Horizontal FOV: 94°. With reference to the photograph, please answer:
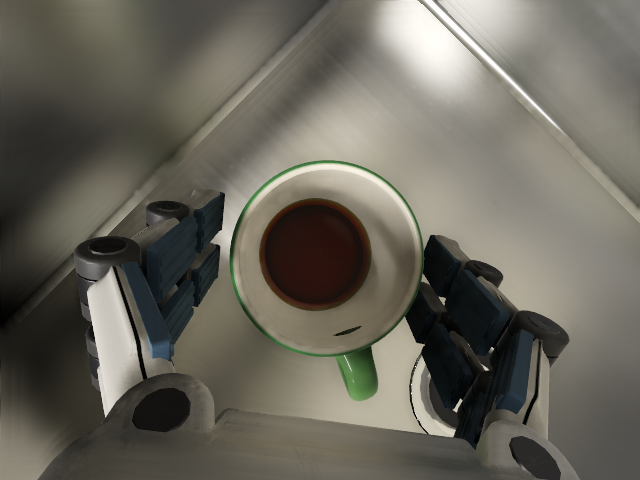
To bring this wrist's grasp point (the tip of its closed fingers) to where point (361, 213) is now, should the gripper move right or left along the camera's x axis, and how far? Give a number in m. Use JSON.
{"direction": "right", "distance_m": 0.024}

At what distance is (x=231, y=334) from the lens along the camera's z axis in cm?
20.9

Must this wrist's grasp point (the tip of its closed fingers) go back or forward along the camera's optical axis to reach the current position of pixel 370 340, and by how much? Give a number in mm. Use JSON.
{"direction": "back", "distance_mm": 27}

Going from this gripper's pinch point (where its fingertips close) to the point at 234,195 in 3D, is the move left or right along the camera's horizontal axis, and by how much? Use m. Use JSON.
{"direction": "left", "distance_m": 0.061}

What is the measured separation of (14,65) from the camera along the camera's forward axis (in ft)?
0.323

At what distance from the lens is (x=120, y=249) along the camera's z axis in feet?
0.263

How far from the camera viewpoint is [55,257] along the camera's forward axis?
18.7 centimetres

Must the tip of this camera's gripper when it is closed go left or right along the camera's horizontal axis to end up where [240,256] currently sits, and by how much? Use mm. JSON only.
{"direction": "left", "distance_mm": 32}

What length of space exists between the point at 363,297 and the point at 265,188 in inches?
3.41

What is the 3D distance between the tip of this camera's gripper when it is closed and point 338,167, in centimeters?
4.9

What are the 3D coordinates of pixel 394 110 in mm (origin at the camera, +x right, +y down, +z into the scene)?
(56, -97, 225)

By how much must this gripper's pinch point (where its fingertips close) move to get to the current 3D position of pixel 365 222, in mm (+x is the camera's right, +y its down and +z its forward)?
(27, -22, 32)

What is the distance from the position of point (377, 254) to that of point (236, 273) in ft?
0.291

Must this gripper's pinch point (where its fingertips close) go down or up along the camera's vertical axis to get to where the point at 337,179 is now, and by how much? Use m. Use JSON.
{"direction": "up", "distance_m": 0.040}

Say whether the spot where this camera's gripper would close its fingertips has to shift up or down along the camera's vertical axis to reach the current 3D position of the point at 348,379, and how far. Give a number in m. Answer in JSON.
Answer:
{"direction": "down", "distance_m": 0.050}

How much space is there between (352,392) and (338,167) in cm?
9.9

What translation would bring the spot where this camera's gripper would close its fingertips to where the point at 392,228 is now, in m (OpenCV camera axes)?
(0.034, -0.017, -0.004)

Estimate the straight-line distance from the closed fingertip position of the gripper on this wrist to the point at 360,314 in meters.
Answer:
0.033

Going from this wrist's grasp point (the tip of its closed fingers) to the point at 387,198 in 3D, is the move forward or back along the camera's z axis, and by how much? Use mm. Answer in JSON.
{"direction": "back", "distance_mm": 19}

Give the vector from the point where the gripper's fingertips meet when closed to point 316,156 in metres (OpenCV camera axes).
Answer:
(-0.003, -0.072, 0.070)
